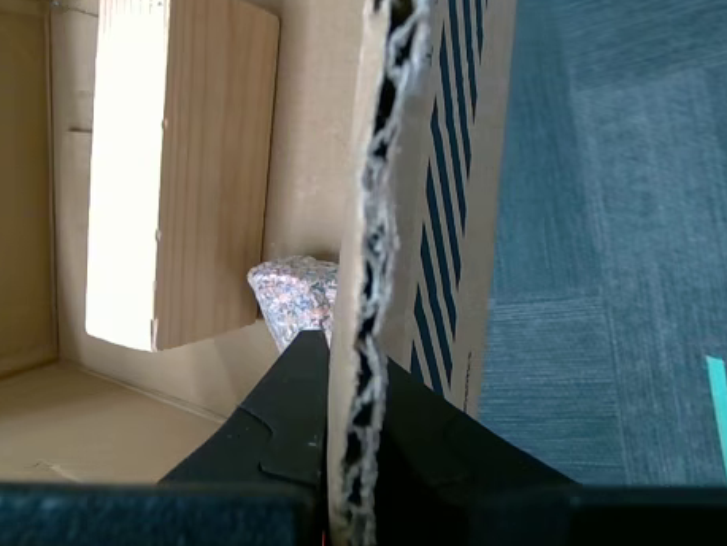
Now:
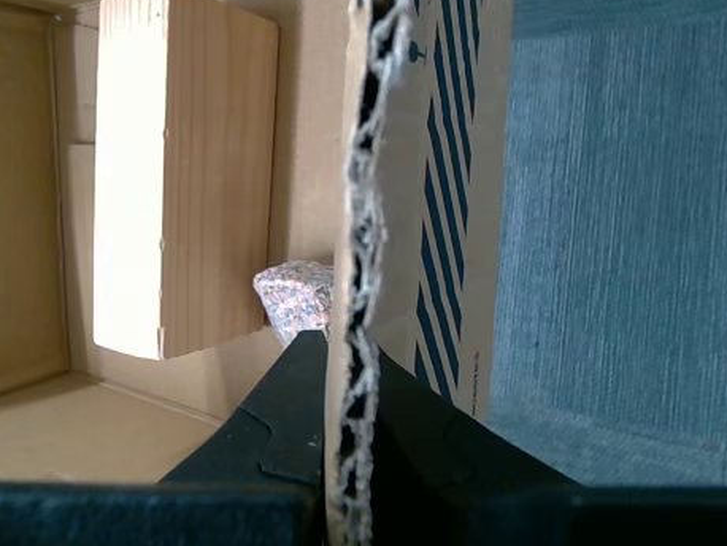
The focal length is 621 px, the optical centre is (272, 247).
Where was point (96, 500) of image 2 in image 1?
on the gripper
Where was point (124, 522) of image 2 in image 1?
on the gripper
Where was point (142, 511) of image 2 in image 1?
on the gripper
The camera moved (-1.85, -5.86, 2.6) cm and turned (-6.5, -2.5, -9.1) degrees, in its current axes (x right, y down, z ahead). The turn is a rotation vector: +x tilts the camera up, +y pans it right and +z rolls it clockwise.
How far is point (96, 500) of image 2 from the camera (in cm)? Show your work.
In image 1: it moves with the camera, so can't triangulate
Depth by eye ≈ 3.5 cm
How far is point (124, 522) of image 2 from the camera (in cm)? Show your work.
In image 1: it moves with the camera, so can't triangulate
Depth by eye ≈ 3.5 cm
